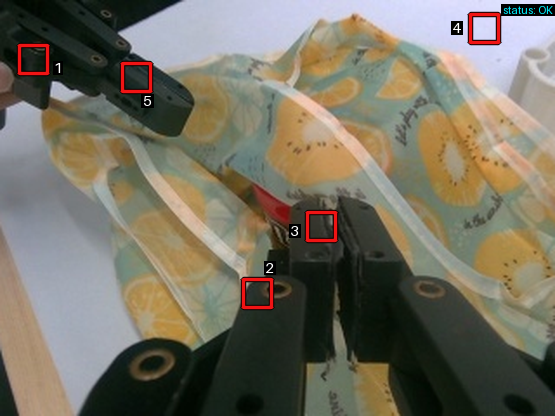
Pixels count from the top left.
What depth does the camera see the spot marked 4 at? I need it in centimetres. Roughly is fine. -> 32
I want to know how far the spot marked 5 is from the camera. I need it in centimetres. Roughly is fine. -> 19
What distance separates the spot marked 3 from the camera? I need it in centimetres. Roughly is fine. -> 9
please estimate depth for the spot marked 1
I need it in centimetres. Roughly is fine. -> 17
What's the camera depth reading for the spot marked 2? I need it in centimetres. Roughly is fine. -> 7
